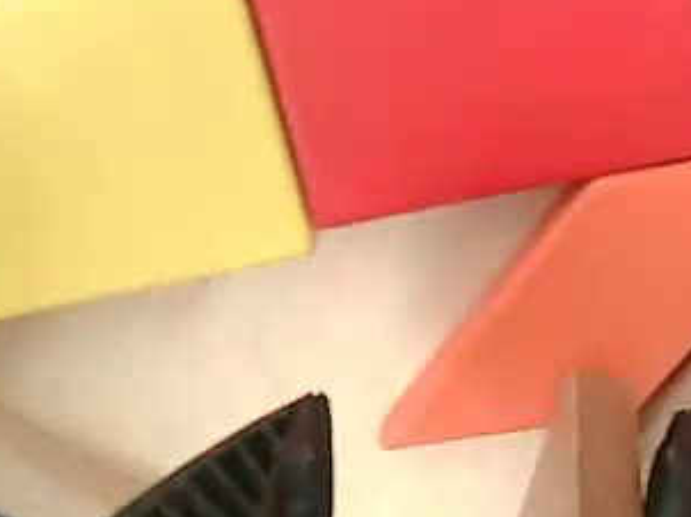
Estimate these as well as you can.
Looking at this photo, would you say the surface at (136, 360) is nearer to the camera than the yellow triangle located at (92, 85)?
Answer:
no
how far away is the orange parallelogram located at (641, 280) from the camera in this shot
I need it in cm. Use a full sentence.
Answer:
Seen from the camera, the orange parallelogram located at (641, 280) lies at a depth of 13.1 cm.
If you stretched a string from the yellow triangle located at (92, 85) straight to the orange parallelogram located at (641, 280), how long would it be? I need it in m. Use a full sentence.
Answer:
Measured in 3D, the distance from the yellow triangle located at (92, 85) to the orange parallelogram located at (641, 280) is 0.073 m.
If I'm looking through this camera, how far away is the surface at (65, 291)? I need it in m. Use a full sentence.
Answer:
From the viewpoint of this photo, the surface at (65, 291) is 0.138 m away.
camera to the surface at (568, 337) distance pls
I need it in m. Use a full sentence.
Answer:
Seen from the camera, the surface at (568, 337) lies at a depth of 0.135 m.
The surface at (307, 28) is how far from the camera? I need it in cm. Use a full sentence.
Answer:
The surface at (307, 28) has a depth from the camera of 12.2 cm.
